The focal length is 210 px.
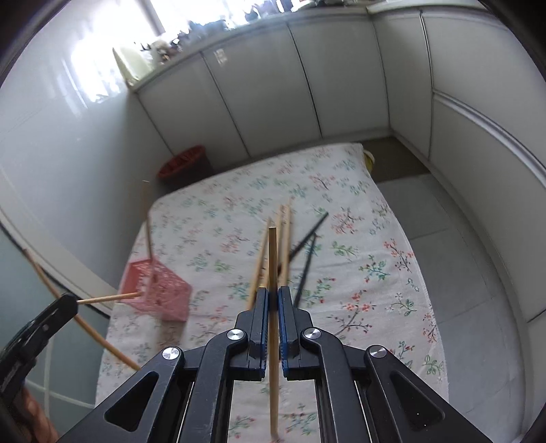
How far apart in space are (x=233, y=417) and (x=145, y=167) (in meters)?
0.982

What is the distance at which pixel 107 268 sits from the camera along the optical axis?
530mm

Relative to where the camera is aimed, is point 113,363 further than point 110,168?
No

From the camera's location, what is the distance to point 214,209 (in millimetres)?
460

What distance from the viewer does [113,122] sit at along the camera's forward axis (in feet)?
1.915

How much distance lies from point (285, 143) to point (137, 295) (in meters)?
0.990

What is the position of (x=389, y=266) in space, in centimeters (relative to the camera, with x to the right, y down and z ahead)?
(15.6, 3.7, 25.4)

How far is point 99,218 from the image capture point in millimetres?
527

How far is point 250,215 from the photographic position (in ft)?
1.338

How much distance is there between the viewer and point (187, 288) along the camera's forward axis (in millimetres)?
332

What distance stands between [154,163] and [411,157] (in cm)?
126.5

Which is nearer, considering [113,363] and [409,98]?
[113,363]

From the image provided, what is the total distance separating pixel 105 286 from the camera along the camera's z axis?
41.0 cm

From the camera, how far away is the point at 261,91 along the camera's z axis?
2.604ft

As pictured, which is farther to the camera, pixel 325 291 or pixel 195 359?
pixel 325 291

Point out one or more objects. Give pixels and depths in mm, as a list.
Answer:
- basket [155, 290]: 258 mm

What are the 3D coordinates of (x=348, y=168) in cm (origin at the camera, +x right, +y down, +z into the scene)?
(15.6, -15.1, 40.7)

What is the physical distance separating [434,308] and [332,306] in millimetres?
430
